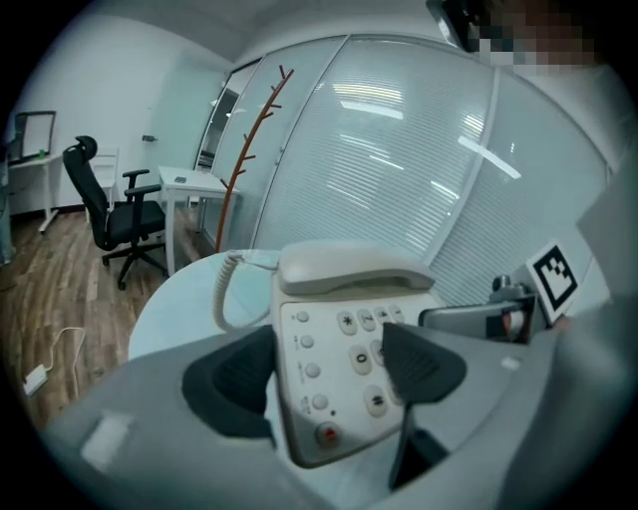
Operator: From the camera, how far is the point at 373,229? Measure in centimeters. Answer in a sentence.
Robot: Along the camera's viewing axis, the point at 373,229 is 80 centimeters out.
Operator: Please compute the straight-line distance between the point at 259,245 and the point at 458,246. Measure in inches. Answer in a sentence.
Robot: The vector from the point at 259,245 to the point at 458,246 has a length of 54 inches.
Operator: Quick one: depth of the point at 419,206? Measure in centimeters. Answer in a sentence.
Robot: The z-distance from the camera to the point at 419,206 is 67 centimeters.
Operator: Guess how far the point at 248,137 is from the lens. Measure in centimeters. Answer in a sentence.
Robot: Relative to the camera, the point at 248,137 sits at a depth of 81 centimeters.
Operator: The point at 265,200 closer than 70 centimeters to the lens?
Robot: no
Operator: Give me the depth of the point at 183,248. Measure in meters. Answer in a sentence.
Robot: The point at 183,248 is at a depth of 1.38 meters.
